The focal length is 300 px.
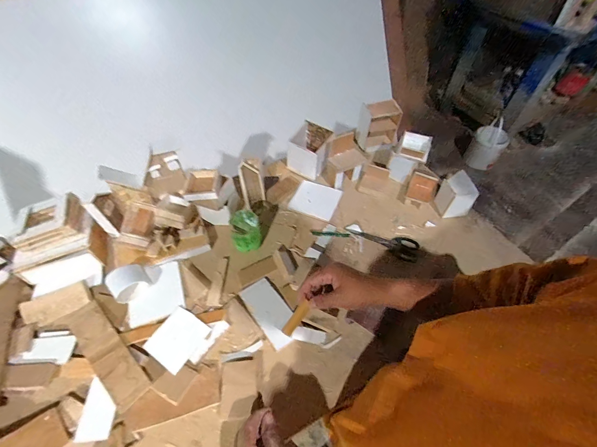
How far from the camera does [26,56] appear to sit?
0.807 metres

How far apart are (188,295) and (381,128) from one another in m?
0.600

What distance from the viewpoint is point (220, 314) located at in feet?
1.725

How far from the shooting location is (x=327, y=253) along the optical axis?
614mm

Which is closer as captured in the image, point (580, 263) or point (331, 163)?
point (580, 263)

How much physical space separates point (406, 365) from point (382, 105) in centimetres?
59.4

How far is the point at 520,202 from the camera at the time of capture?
0.612m

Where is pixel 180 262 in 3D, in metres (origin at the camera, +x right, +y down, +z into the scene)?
(-0.230, 0.076, 0.588)

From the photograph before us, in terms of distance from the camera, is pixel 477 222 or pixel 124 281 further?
pixel 477 222

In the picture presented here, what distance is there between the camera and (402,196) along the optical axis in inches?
27.43

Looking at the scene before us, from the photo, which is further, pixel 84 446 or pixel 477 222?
pixel 477 222

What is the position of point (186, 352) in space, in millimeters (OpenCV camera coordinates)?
(-181, 207, 486)

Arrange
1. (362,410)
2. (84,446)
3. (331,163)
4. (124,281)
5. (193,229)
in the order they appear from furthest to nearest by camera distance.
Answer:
1. (331,163)
2. (193,229)
3. (124,281)
4. (84,446)
5. (362,410)

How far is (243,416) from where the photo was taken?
0.435 m

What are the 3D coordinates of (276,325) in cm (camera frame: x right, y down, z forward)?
(-3.7, 17.5, 51.7)

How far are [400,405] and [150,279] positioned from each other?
1.510 feet

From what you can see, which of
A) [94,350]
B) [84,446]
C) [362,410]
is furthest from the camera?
[94,350]

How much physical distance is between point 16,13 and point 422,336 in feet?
3.791

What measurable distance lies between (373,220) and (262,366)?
0.369 metres

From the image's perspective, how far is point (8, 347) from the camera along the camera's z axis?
0.482 m

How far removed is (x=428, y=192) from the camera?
690 mm

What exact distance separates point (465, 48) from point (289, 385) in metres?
0.567

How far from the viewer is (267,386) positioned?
471 millimetres
